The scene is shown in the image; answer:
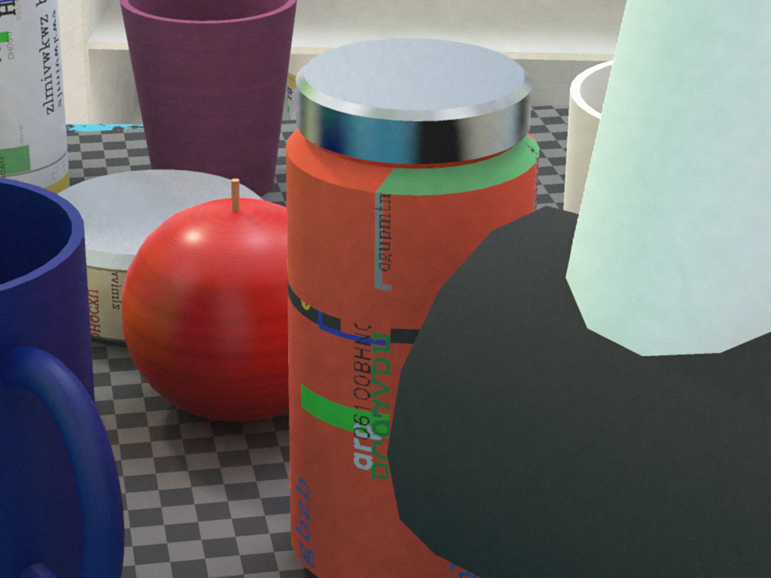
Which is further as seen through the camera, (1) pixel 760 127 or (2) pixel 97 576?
(2) pixel 97 576

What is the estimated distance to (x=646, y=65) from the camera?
36.7 cm

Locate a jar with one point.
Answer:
(378,263)

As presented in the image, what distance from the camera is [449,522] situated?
40.0 cm

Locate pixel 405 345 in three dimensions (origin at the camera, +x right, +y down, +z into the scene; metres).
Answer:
(0.005, 0.014, 0.480)

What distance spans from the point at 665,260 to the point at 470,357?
0.047 metres

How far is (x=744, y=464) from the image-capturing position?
350mm

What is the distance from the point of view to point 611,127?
37.9cm

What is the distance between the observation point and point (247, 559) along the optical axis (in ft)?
1.772

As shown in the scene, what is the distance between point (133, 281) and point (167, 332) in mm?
23

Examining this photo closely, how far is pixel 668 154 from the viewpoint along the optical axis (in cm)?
36.4

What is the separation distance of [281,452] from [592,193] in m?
0.234

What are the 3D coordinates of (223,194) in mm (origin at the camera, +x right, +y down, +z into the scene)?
(-58, -34, 690)

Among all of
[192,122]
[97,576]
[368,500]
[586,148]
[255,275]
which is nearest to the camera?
[97,576]

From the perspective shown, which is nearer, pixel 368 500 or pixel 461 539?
pixel 461 539

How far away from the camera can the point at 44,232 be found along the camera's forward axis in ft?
1.652

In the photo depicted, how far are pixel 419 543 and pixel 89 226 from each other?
0.212m

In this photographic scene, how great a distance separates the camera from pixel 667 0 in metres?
0.363
